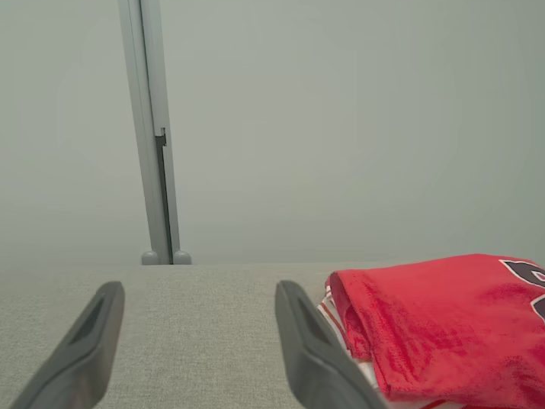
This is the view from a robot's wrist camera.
Estimate the distance between the camera and the spot at [242, 203]. I need it in mm. about 798 mm
What's the as-the-crow-flies distance from the spot at [474, 19] to the spot at [344, 309], in mm? about 629 mm
Could you estimate how far the spot at [344, 309] is from the camera, in mm? about 327 mm
Distance of the spot at [535, 315] from the lens, in mm? about 307 mm
If I'm looking through this camera, how far away is the spot at [198, 203], in mm? about 789 mm
